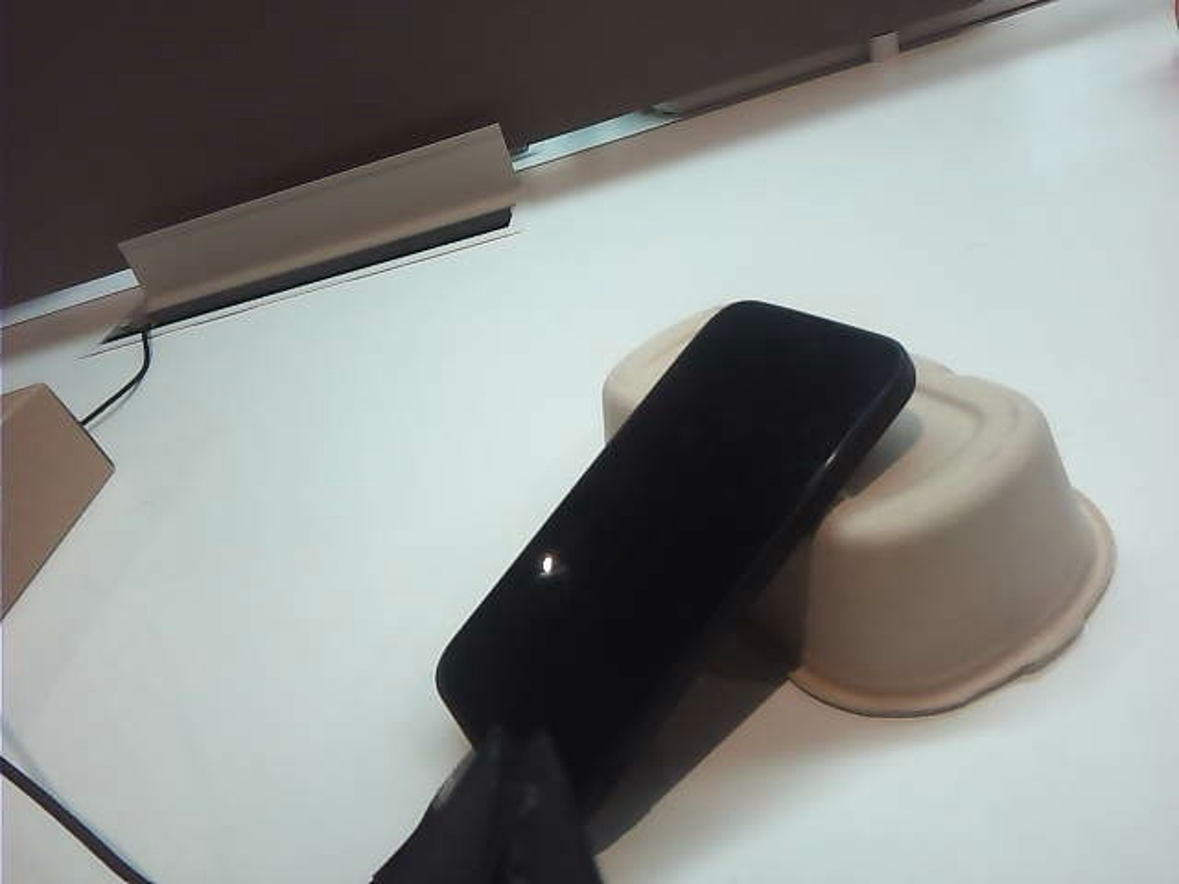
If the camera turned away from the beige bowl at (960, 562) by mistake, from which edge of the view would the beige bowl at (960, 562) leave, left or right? right
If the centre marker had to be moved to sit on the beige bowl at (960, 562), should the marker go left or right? right
